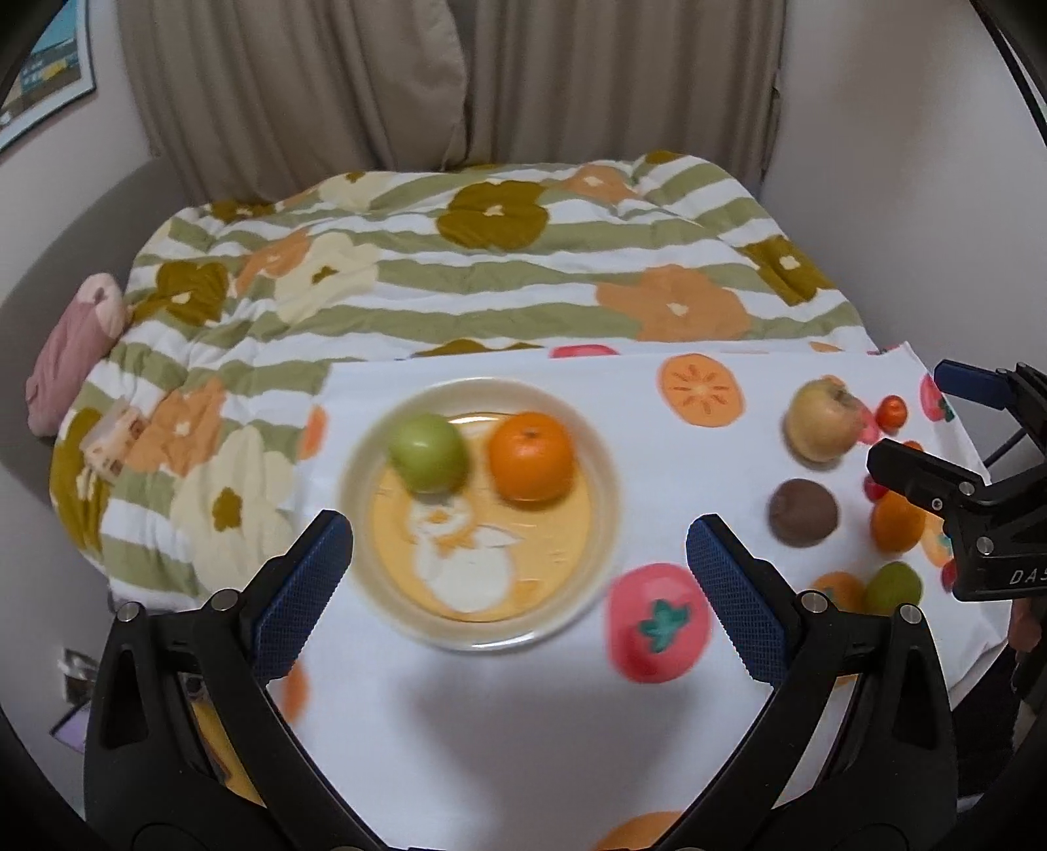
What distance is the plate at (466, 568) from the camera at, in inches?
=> 9.7 inches
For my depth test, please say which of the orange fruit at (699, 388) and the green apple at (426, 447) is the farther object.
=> the orange fruit
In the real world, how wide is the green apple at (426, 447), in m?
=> 0.053 metres
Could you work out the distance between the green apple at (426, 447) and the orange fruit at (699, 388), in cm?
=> 24.2 centimetres
